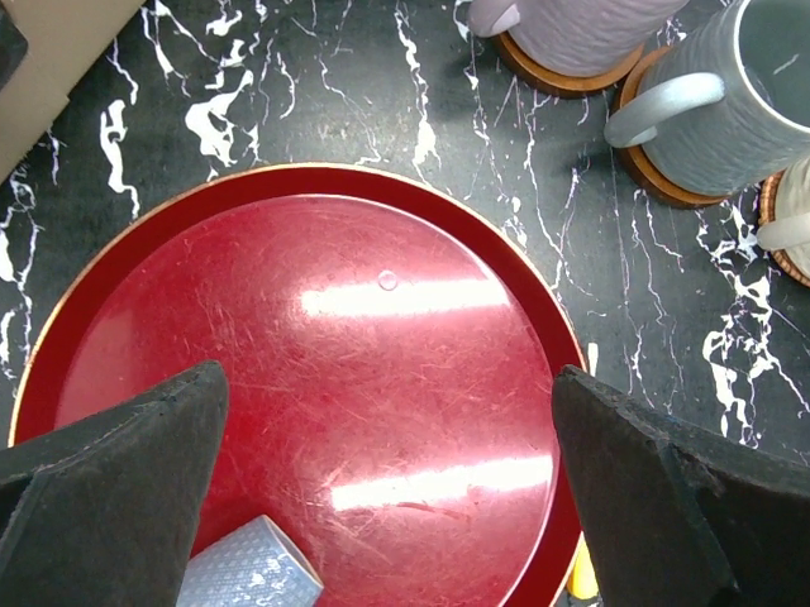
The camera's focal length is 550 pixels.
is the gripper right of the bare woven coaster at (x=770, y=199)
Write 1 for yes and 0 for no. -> 0
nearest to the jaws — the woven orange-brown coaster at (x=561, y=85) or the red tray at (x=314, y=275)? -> The red tray
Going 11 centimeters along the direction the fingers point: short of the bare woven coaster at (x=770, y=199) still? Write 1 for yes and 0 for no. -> 1
